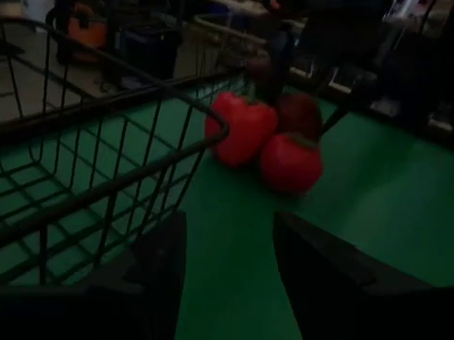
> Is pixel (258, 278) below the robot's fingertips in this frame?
yes
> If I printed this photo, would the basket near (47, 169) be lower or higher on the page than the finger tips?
higher
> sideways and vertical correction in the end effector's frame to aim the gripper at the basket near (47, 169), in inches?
6.4 in left and 1.7 in down
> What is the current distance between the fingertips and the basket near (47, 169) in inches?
roughly 9.7 in
